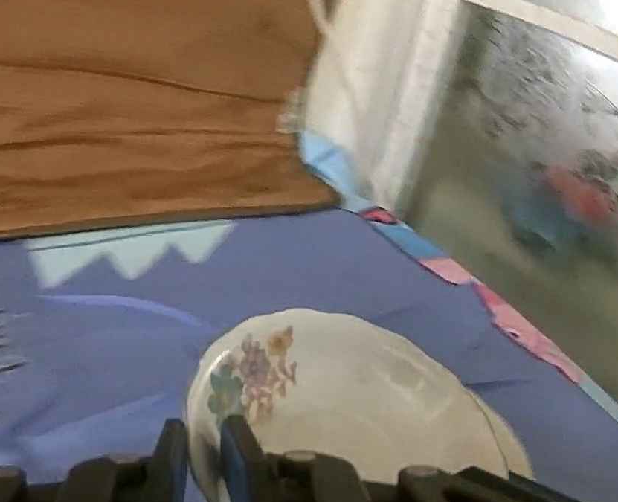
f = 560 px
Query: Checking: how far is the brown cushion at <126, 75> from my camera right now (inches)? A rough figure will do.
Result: 17 in.
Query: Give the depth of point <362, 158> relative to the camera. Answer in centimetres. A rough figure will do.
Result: Looks like 66 cm.
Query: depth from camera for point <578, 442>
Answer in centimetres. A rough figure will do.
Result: Around 30 cm.
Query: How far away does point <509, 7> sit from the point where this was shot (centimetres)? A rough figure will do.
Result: Roughly 52 cm.
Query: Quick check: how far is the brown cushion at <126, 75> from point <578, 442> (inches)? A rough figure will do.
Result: Just about 17 in.
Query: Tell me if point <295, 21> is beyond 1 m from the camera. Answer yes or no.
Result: No.
